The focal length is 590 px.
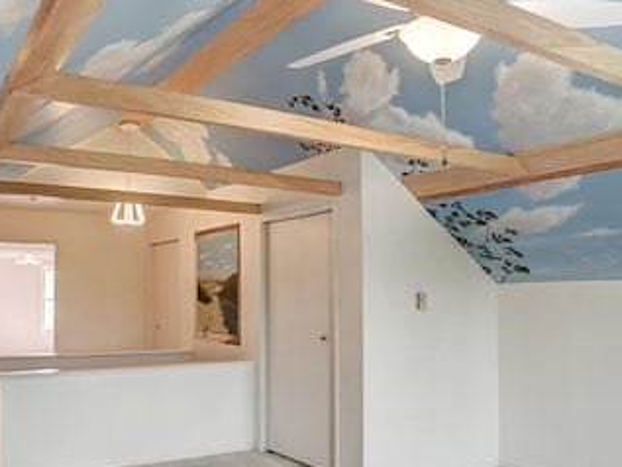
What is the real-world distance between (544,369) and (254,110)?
3.15 m

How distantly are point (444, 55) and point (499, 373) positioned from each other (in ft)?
11.3

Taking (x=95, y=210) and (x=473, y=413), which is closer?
(x=473, y=413)

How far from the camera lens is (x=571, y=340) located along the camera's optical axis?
15.1 ft

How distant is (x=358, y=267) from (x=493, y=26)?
7.90 feet

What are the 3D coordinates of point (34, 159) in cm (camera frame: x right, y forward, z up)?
(-147, 296, 39)

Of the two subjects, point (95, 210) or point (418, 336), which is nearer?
point (418, 336)

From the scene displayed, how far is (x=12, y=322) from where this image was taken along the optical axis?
10295 mm

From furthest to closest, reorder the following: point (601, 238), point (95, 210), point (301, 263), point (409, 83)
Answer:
point (95, 210), point (301, 263), point (601, 238), point (409, 83)

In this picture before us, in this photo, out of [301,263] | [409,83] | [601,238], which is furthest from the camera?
[301,263]

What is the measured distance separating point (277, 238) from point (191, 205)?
0.79 meters

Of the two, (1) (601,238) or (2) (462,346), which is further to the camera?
(2) (462,346)

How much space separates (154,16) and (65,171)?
4.63 meters

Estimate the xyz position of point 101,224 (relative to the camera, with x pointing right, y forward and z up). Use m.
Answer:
(-2.68, 7.21, 0.11)

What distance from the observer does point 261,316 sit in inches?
197

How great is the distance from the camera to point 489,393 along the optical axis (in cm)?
491

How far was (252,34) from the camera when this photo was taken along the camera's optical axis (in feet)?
11.3

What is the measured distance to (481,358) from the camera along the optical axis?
4.88 m

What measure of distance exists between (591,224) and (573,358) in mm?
1212

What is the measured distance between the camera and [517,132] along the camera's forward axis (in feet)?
11.4

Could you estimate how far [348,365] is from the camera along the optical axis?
4.19 meters

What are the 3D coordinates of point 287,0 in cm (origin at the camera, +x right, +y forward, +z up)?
(-14, 310, 119)

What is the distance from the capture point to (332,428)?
4.34 meters
